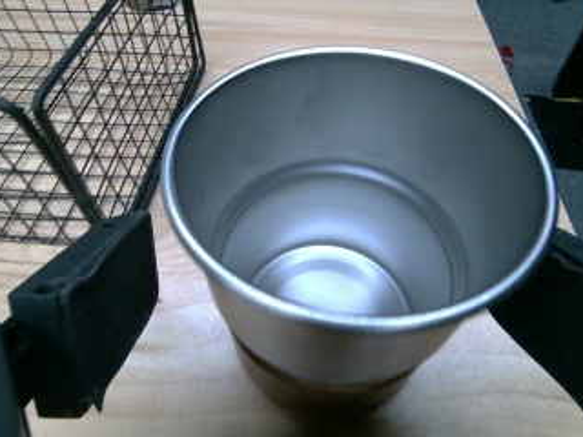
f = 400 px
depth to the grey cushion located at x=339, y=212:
Not in view
